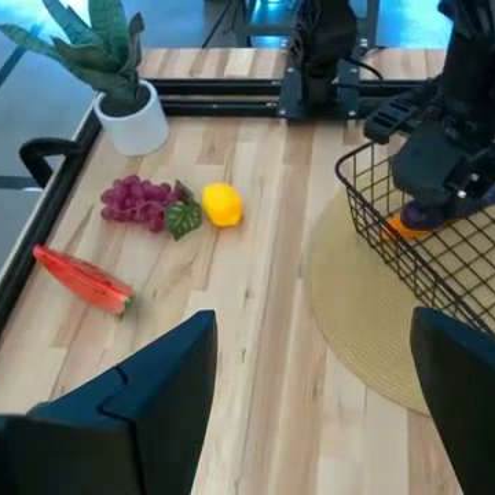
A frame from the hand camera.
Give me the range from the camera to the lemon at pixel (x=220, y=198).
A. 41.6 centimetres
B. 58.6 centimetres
B

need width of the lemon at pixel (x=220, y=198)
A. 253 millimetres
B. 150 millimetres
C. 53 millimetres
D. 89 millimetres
C

